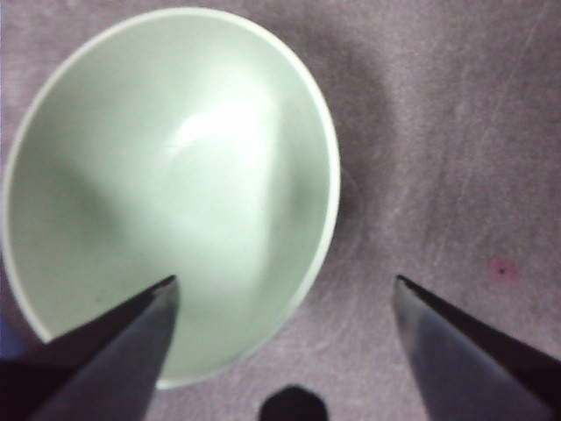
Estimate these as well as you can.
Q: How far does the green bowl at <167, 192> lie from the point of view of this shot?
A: 20.8 centimetres.
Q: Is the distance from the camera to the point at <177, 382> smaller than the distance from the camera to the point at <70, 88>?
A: Yes.
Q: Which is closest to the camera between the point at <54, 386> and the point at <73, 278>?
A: The point at <54, 386> sits closer.
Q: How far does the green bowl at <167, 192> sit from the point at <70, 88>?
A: 6.4 centimetres
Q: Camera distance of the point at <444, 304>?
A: Estimated at 11.0 centimetres.
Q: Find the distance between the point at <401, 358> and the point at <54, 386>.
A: approx 13.4 centimetres
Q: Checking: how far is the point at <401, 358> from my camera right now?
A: I'd estimate 16.6 centimetres.
